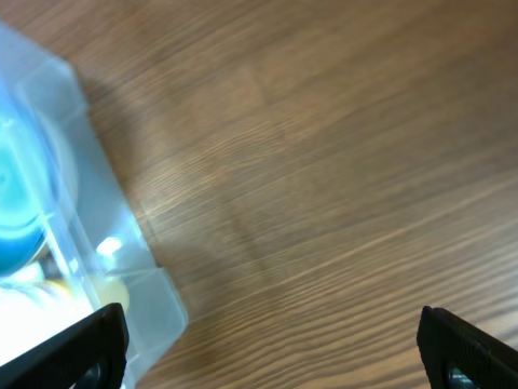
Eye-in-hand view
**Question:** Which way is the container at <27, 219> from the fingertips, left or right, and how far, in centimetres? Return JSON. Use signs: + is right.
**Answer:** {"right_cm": -28.7}

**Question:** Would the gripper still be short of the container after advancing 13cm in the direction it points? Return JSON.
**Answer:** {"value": true}

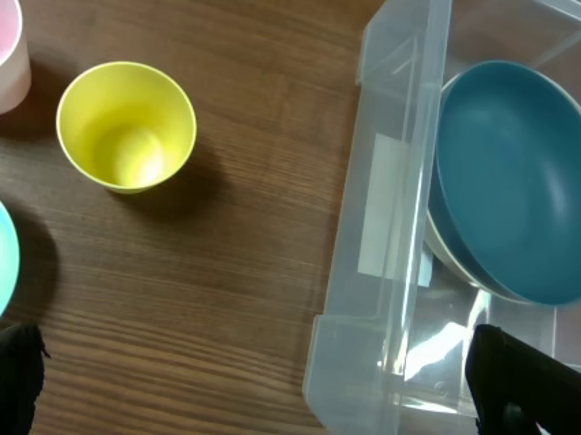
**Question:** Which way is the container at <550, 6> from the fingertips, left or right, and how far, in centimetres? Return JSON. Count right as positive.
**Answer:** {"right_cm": 20.3}

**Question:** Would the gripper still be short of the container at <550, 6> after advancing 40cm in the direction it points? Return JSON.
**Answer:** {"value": false}

